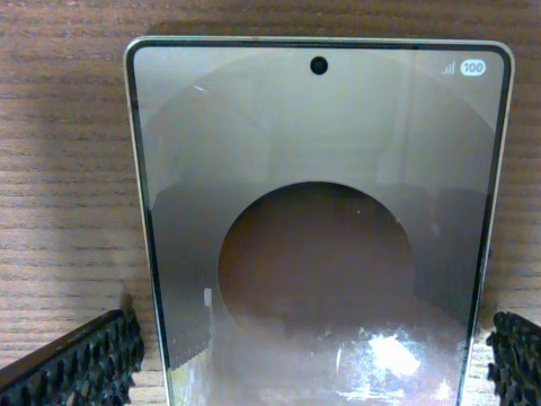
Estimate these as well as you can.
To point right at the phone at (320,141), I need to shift 0.1 cm to the right and 5.0 cm up.
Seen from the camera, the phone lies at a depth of 7.7 cm.
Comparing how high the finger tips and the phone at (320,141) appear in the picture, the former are lower.
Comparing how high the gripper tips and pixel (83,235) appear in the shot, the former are lower.
